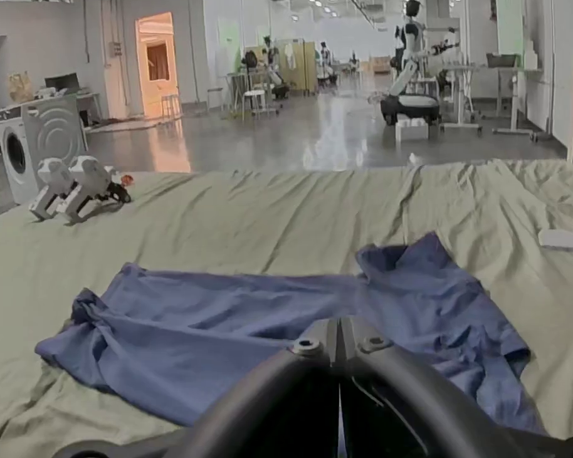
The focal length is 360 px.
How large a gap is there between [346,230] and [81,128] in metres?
2.86

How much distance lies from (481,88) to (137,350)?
18.592 feet

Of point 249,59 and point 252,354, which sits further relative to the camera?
point 249,59

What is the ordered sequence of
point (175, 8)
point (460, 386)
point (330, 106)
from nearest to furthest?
point (460, 386) → point (330, 106) → point (175, 8)

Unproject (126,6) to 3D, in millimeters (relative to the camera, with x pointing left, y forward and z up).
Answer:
(3951, 6720, 4897)

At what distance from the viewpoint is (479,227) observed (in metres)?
0.67

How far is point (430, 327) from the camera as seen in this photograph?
1.491 ft

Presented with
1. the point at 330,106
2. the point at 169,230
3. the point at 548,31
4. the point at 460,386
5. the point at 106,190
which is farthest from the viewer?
the point at 330,106

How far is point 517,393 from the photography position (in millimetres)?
320

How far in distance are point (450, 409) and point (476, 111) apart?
17.383 ft

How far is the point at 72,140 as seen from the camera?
8.651 feet

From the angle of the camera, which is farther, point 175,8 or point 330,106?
point 175,8

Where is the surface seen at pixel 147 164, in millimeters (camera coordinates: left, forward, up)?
(1562, 3773, 664)

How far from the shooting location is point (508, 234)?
2.032 ft

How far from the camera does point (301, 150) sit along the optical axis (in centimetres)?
361.0

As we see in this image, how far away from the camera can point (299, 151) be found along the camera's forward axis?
11.501 ft

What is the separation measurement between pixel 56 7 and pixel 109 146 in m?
4.28

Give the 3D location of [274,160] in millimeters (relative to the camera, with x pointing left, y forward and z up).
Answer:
(117, 3355, 645)

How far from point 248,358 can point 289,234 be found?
0.35 metres

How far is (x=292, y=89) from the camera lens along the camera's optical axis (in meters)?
7.16

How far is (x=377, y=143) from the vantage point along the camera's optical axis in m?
3.47

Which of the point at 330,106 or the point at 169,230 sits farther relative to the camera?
the point at 330,106

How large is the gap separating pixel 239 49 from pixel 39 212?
7444mm
